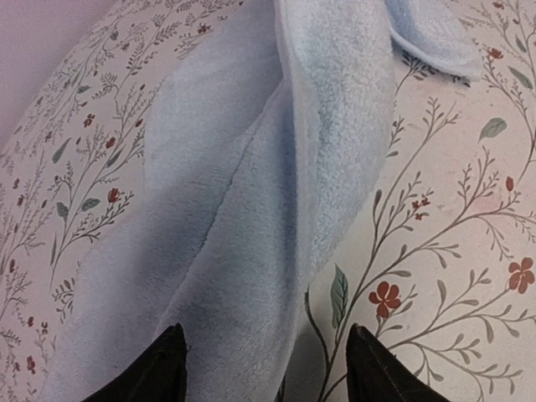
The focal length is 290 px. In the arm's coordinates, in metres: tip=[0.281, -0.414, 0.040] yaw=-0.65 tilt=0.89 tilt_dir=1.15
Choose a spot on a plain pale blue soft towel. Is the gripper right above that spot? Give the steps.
Plain pale blue soft towel: at (185, 260)
Spot straight below the gripper: (284, 335)
Error right in the image ~ -0.044 m
Error up in the image ~ 0.035 m
Image right, in the arm's axes = (cos(yaw), sin(yaw)) = (cos(-0.65), sin(-0.65)) = (0.796, -0.605)
Image up, in the arm's axes = (-sin(yaw), cos(yaw)) = (0.605, 0.796)
Move = error right * image right + error up * image up = -0.044 * (0.796, -0.605) + 0.035 * (0.605, 0.796) = (-0.014, 0.054) m
Goal = tip + move = (0.281, -0.414) + (-0.014, 0.054) = (0.267, -0.360) m
Length of the move = sqrt((-0.014)**2 + 0.054**2) = 0.056 m
Lined up (within 0.02 m)? 0.056 >= 0.02, so no
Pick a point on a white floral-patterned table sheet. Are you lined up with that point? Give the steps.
White floral-patterned table sheet: at (432, 268)
Spot straight below the gripper: (284, 335)
Error right in the image ~ 0.071 m
Error up in the image ~ 0.025 m
Image right, in the arm's axes = (cos(yaw), sin(yaw)) = (cos(-0.65), sin(-0.65)) = (0.796, -0.605)
Image up, in the arm's axes = (-sin(yaw), cos(yaw)) = (0.605, 0.796)
Move = error right * image right + error up * image up = 0.071 * (0.796, -0.605) + 0.025 * (0.605, 0.796) = (0.072, -0.023) m
Goal = tip + move = (0.281, -0.414) + (0.072, -0.023) = (0.353, -0.437) m
Length of the move = sqrt(0.072**2 + (-0.023)**2) = 0.076 m
Lined up (within 0.02 m)? 0.076 >= 0.02, so no
